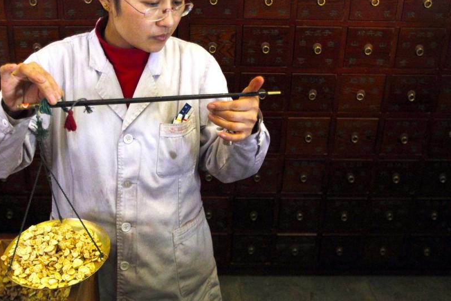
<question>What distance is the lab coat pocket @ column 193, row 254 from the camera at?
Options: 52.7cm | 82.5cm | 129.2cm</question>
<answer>129.2cm</answer>
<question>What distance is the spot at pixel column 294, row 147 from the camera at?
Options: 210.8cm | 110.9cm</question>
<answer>210.8cm</answer>
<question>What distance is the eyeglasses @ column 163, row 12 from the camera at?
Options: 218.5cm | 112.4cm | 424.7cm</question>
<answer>112.4cm</answer>
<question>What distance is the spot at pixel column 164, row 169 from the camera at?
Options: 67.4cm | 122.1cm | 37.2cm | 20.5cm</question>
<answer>122.1cm</answer>
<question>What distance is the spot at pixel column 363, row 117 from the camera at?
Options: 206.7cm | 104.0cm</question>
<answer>206.7cm</answer>
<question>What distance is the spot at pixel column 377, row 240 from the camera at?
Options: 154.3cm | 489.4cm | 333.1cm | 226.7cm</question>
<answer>226.7cm</answer>
